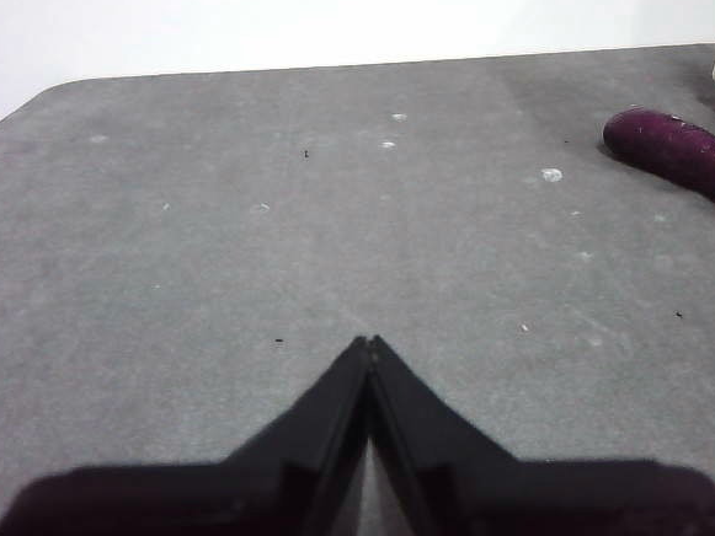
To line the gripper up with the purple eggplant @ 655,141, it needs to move 21.7 cm right.
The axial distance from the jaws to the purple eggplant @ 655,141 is 32.0 cm.
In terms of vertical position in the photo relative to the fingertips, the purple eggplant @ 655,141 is further up.
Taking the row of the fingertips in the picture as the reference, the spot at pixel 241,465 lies below it.
